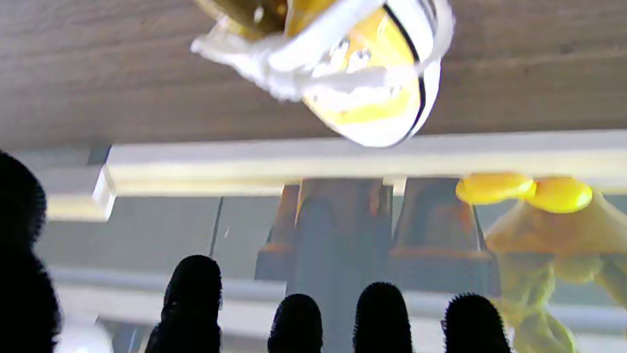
Question: How far back from the lens is the surface at 490,25? Tell me briefly.
Answer: Roughly 24.7 centimetres from the viewpoint.

Question: How far away does the surface at 293,184 sit from the point where this was shot? Tell me briefly.
Answer: It's about 40.7 centimetres away.

Question: Okay, the surface at 488,160 versus the surface at 167,22: which one's closer to the camera? Tell me briefly.
Answer: the surface at 167,22

Question: Between the surface at 167,22 and the surface at 490,25, how far is it? Tell me briefly.
Answer: They're about 18.9 centimetres apart.

Question: Measure how far the surface at 362,214 and the surface at 439,197 are from each other. Tell me briefly.
Answer: 6.4 centimetres

Question: Can you tell me which is farther away, the surface at 439,197 or the surface at 148,255? Tell me briefly.
Answer: The surface at 148,255 sits farther back.

Question: How far from the camera would you say the surface at 362,214 is? Tell me briefly.
Answer: The camera is 38.1 centimetres from the surface at 362,214.

Question: Straight-line distance, the surface at 488,160 to the surface at 293,184? Tell me briefly.
Answer: Approximately 16.4 centimetres.

